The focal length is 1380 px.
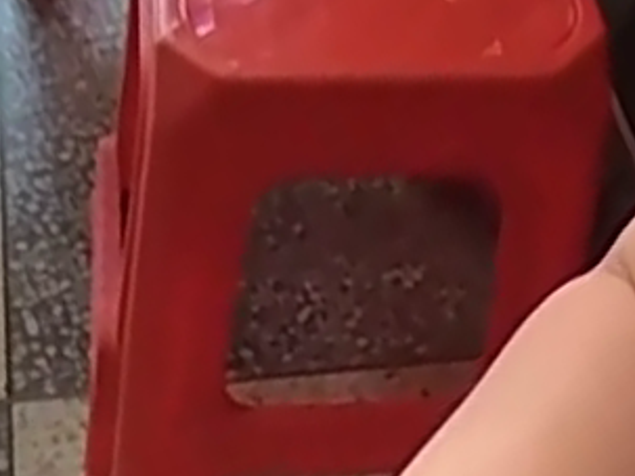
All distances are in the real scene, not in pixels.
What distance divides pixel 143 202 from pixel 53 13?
0.70 meters

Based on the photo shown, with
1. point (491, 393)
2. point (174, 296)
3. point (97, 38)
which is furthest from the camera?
point (97, 38)

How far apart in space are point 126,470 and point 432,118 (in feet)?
1.29

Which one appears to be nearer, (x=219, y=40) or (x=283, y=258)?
(x=219, y=40)

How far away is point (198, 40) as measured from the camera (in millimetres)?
834

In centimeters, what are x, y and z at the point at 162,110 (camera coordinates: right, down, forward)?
(-9.4, -7.7, 83.2)

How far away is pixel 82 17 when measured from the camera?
4.958 ft

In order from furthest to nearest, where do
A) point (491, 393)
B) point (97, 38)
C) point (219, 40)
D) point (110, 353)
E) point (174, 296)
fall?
point (97, 38), point (110, 353), point (174, 296), point (219, 40), point (491, 393)

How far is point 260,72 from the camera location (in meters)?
0.83

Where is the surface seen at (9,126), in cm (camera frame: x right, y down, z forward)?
(-30.8, -11.1, 136.9)

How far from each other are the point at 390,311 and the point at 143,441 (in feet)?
1.08

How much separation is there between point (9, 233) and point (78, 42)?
0.970ft

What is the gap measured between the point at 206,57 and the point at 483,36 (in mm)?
177

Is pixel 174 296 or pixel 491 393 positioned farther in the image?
pixel 174 296

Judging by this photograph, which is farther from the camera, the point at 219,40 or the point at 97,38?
the point at 97,38

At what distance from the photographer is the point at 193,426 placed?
1.00 m

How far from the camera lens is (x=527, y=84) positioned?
85.1 centimetres

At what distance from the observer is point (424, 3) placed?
3.008 feet

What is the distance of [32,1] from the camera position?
1.51m

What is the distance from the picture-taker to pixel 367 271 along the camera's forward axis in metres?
1.30

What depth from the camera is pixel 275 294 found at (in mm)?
1273

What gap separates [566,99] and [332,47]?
0.492 ft

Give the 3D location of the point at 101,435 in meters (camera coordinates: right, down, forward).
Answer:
(-0.169, 0.155, 1.081)
